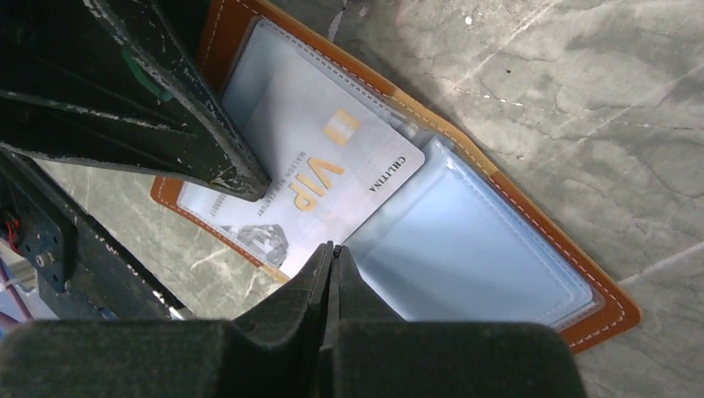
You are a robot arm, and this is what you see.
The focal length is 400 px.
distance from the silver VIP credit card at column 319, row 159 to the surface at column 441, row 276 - 5.8 cm
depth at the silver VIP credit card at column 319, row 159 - 13.8 cm
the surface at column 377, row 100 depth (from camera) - 12.5 cm
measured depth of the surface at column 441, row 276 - 13.8 cm
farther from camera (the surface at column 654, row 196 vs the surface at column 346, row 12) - the surface at column 346, row 12
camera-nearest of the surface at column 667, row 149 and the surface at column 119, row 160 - the surface at column 667, row 149
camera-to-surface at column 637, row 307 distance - 11.7 cm
